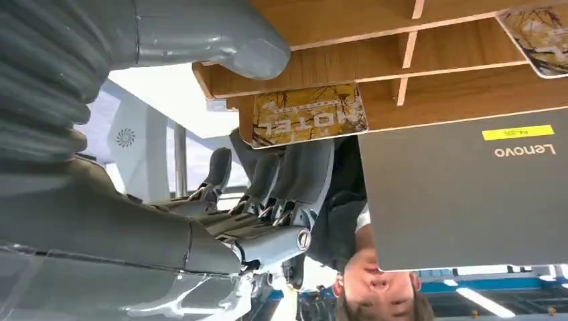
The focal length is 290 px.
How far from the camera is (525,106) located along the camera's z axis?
15.9cm

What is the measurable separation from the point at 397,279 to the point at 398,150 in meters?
0.32

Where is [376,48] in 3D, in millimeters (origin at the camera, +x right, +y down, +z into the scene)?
(47, -58, 148)

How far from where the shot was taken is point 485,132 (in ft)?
1.13

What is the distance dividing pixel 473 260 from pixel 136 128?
4.182 feet

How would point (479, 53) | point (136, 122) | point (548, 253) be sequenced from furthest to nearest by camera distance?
point (136, 122) > point (548, 253) > point (479, 53)

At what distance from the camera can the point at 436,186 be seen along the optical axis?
32.8 centimetres

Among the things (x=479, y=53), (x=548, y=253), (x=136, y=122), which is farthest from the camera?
(x=136, y=122)

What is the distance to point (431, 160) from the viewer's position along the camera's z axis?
0.34 metres

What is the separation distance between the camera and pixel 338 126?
137mm

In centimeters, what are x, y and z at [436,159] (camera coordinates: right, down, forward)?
(17.9, -0.3, 34.0)

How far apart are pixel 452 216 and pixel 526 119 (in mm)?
159

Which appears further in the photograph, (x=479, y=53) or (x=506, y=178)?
(x=506, y=178)

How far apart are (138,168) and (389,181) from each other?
1.15 metres

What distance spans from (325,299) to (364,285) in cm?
154.9

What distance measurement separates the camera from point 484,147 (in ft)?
1.11

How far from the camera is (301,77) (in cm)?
14.9

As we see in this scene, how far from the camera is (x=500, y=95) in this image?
0.16 meters

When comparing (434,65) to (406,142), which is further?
(406,142)

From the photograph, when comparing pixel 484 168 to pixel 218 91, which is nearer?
pixel 218 91

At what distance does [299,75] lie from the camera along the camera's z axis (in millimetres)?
150

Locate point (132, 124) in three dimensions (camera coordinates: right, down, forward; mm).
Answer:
(-651, -165, 1242)

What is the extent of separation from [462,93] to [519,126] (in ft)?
0.83
